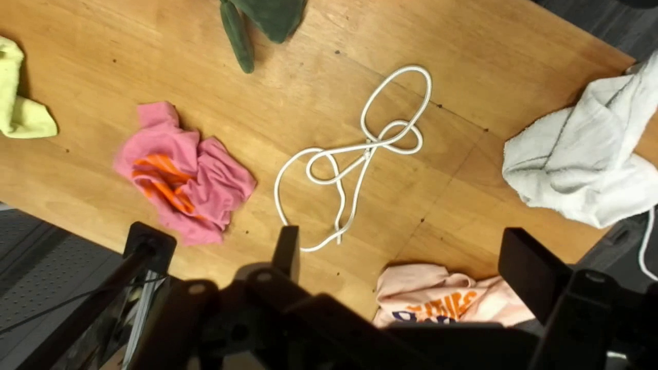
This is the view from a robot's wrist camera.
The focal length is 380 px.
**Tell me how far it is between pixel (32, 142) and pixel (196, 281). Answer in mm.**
approximately 632mm

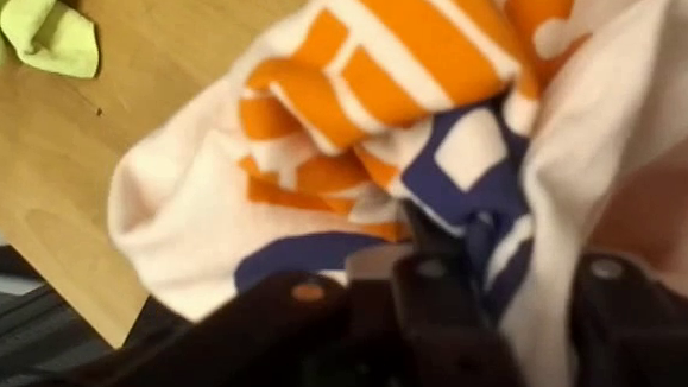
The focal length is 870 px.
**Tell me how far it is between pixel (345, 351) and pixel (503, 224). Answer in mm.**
approximately 35mm

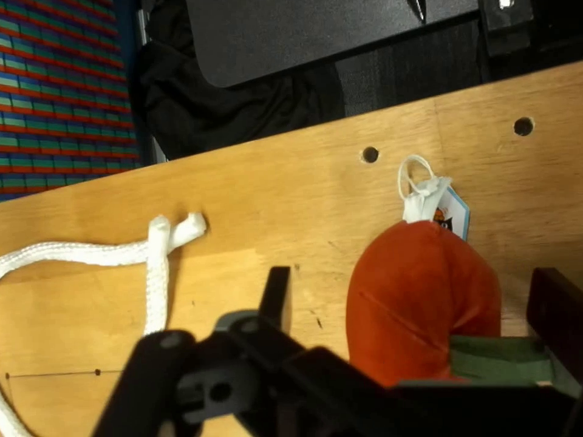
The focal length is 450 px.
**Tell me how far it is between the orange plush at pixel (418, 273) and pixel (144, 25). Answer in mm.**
approximately 1478mm

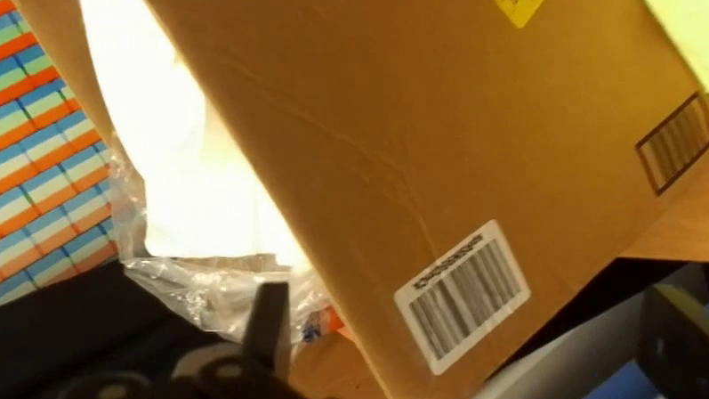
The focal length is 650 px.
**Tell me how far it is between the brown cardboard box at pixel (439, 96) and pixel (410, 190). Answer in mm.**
approximately 55mm

